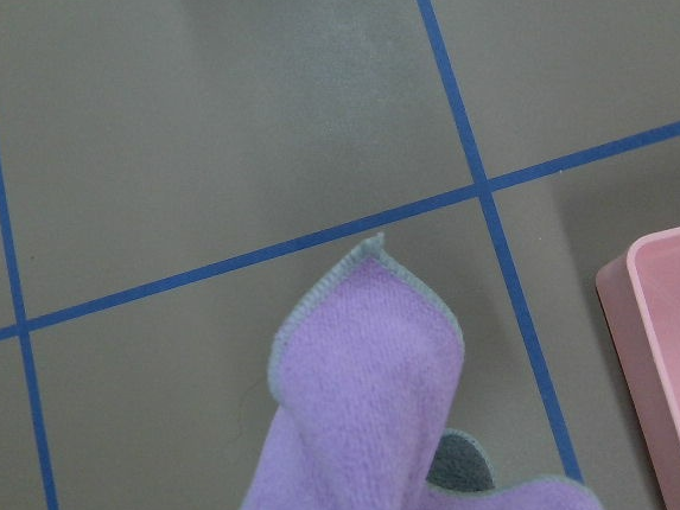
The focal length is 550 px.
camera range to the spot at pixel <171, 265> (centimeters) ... 45.7
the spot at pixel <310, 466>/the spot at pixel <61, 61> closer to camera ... spot at pixel <310, 466>
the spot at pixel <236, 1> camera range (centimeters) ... 47.4
